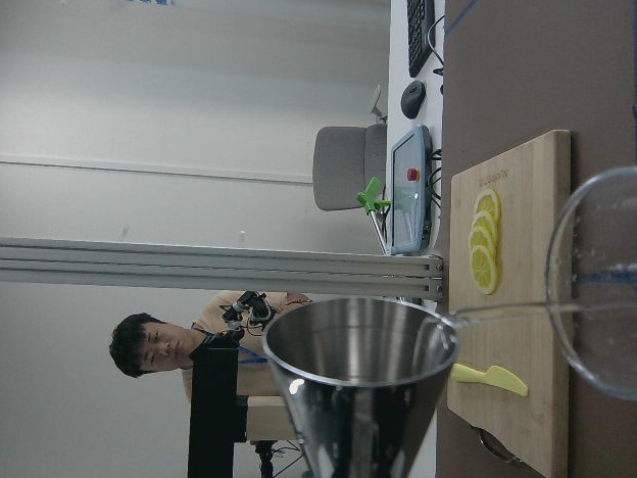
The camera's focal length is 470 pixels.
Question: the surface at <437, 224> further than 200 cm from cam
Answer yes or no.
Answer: No

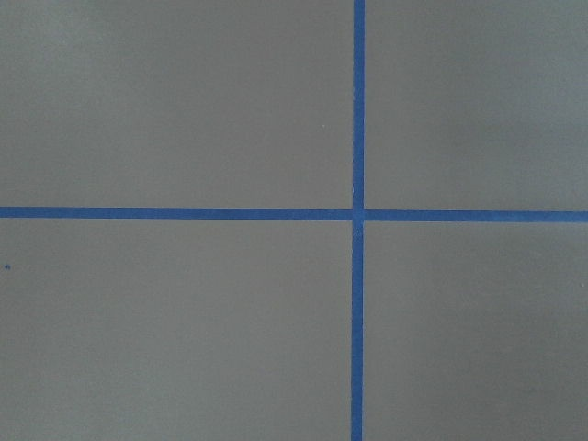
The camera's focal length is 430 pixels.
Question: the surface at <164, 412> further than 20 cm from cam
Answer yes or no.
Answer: Yes

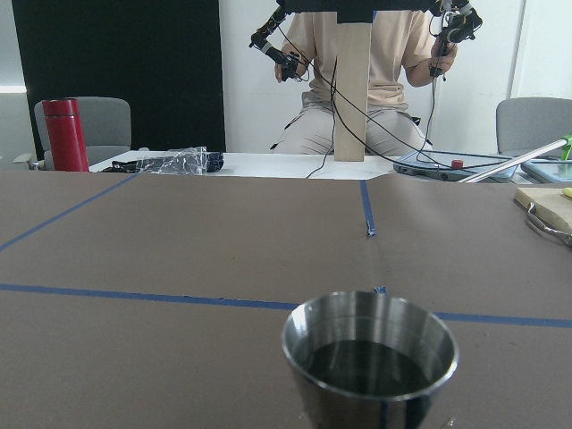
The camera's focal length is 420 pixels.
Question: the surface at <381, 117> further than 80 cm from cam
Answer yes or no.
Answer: Yes

